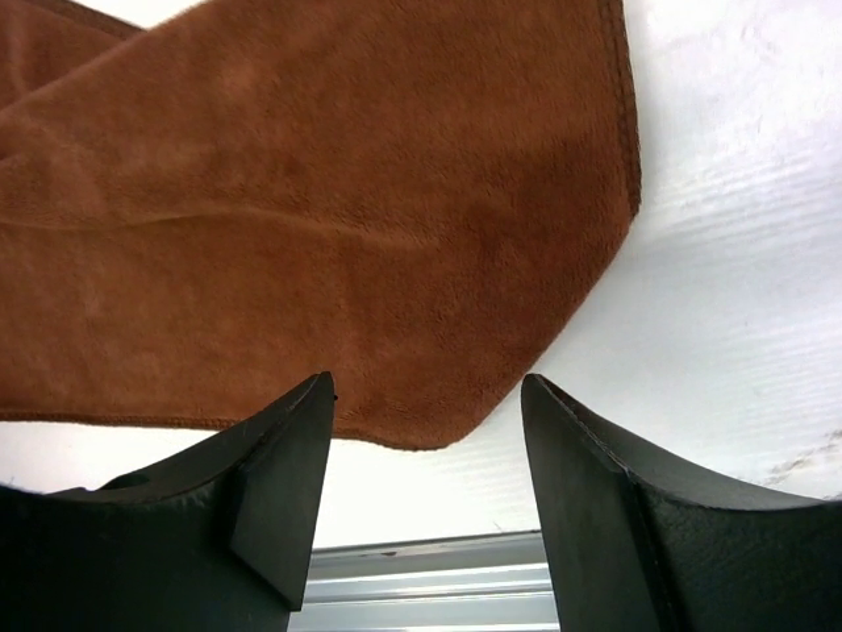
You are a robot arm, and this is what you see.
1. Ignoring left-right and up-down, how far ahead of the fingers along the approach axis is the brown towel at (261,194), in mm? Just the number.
82
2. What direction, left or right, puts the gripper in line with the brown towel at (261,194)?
left
